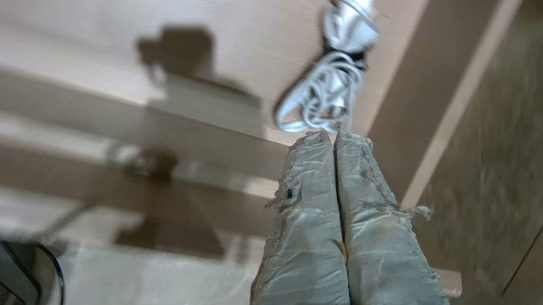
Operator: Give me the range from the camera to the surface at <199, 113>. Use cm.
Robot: 41.7 cm.
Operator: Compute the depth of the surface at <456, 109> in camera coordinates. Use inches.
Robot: 13.8 in.
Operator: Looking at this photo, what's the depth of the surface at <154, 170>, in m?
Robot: 0.382 m.
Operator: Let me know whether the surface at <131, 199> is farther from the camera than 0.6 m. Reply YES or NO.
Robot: NO.
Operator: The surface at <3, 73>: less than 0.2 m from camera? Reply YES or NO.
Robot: NO.
